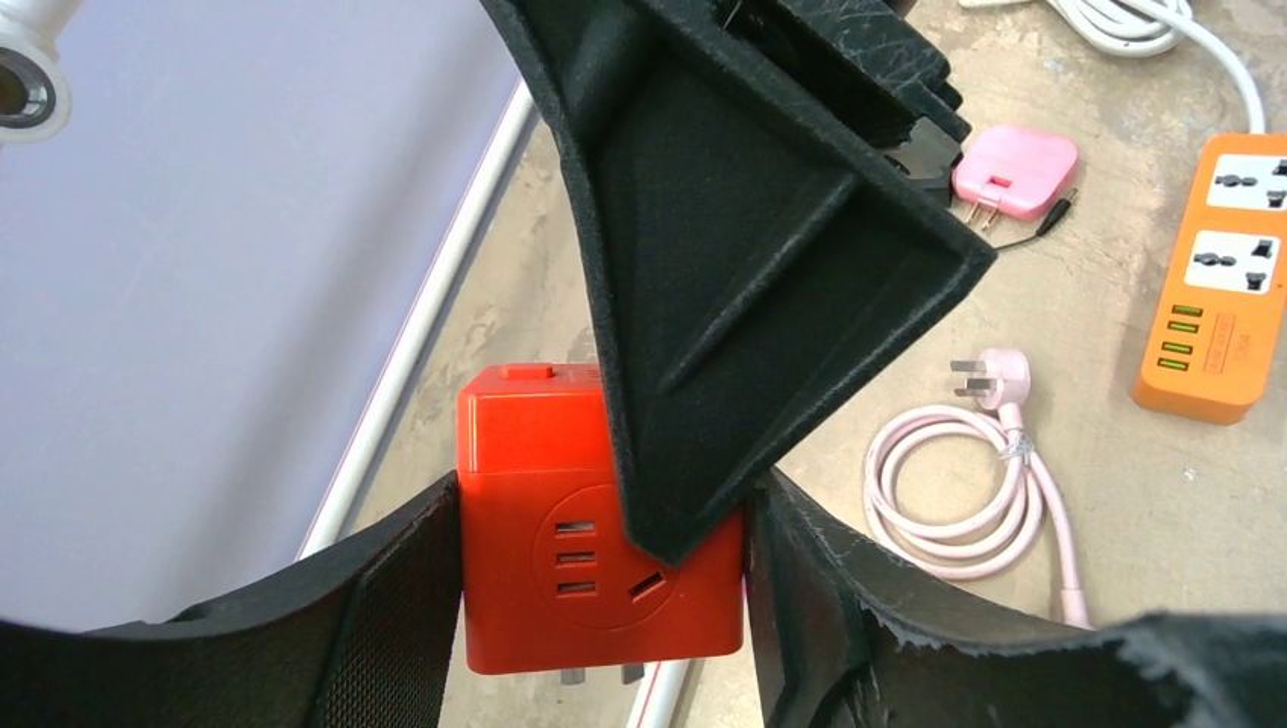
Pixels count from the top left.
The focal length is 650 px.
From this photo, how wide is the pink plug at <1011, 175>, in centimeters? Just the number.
6.7

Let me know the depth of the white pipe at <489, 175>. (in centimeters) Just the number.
70.0

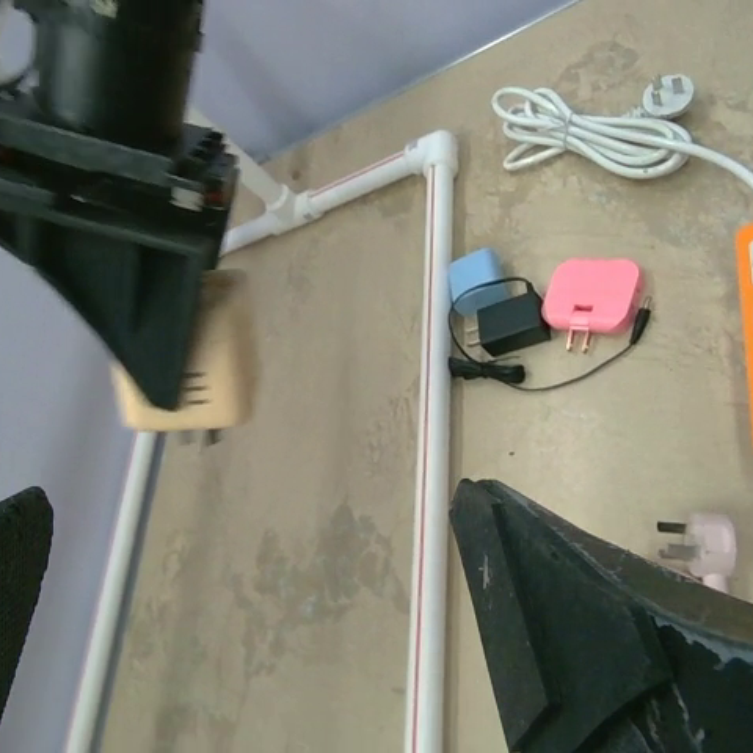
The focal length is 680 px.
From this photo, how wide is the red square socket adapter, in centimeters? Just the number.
6.5

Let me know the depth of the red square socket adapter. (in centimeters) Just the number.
49.8

